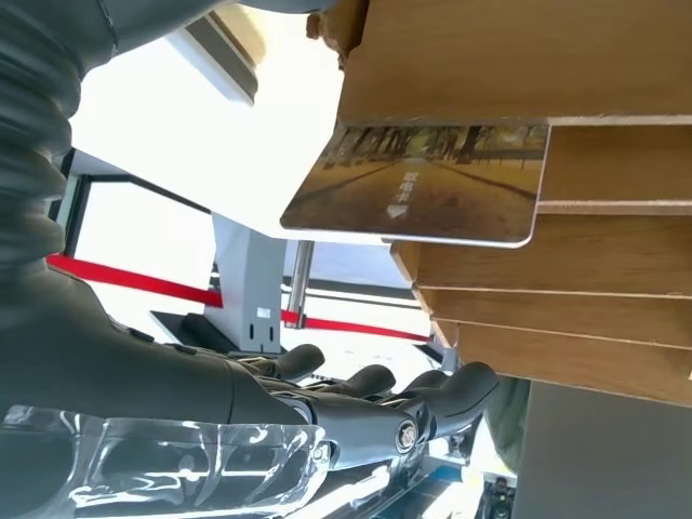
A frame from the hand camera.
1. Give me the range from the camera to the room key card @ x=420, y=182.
Along the camera's viewing axis, the room key card @ x=420, y=182 is 99 millimetres out.
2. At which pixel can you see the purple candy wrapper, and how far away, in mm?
I'd need a view that shows the purple candy wrapper, and this one doesn't.
